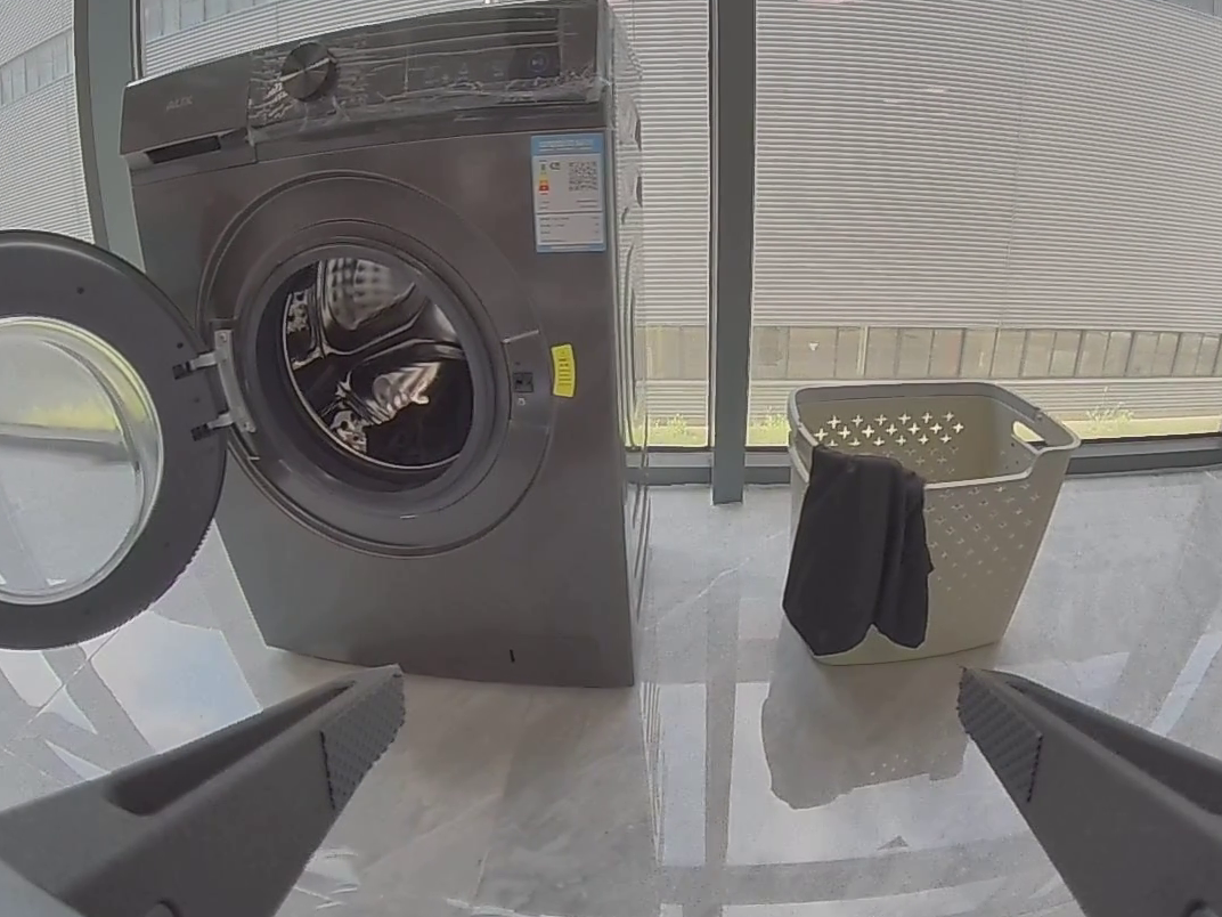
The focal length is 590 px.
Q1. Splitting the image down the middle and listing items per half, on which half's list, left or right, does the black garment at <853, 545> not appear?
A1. left

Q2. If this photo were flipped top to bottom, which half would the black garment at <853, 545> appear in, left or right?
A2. right

